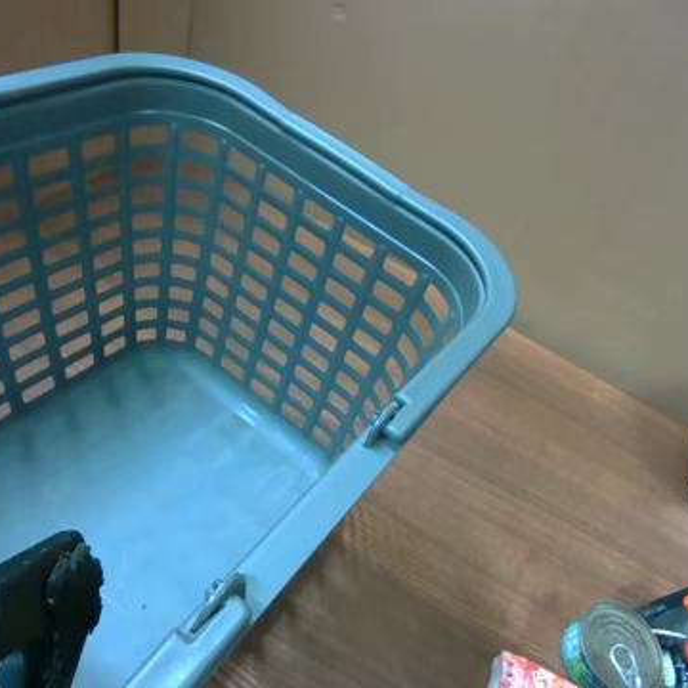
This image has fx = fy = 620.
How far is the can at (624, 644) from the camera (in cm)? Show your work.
Physical size ≈ 7.9 cm
Edge pixels: (562, 644), (658, 644)
Size in the image = 658 − 562 = 96 px
Depth = focal length × physical size / size in the image = 620 × 7.9 / 96 = 51.0 cm
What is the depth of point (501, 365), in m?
0.738
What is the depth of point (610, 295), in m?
0.729
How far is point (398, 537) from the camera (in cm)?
54.0
